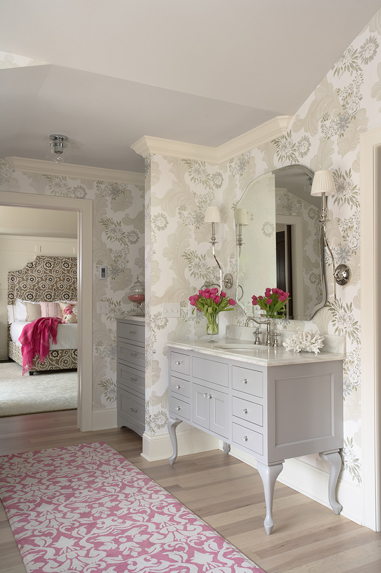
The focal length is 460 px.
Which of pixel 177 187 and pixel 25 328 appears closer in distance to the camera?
pixel 177 187

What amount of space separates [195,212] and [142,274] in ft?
3.50

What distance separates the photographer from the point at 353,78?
2478mm

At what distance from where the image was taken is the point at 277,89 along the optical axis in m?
2.71

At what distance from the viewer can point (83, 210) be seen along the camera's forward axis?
13.9 feet

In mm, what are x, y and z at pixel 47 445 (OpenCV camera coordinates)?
(-1176, 1308, 3770)

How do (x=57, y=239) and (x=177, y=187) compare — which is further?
(x=57, y=239)

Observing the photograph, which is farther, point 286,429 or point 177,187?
point 177,187

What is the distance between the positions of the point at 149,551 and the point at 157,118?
2.53m

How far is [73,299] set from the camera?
8.71 metres

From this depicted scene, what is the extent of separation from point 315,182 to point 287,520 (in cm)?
183

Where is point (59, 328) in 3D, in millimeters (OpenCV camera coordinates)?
(-2041, 661, 7149)

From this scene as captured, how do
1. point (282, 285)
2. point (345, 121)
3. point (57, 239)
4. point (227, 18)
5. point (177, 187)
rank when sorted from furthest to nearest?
point (57, 239) → point (177, 187) → point (282, 285) → point (345, 121) → point (227, 18)

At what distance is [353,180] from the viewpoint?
2492mm

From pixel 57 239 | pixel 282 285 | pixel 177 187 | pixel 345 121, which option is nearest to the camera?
pixel 345 121

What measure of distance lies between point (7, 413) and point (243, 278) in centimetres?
302

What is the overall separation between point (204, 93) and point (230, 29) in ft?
1.65

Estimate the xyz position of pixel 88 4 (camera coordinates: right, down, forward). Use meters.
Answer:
(-0.44, -1.22, 1.99)

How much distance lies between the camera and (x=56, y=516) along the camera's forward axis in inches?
98.7

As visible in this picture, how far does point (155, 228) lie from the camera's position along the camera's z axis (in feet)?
11.5

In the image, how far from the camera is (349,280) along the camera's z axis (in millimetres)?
2516

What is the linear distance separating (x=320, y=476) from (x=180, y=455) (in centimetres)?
121

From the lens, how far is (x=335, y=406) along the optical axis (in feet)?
8.28
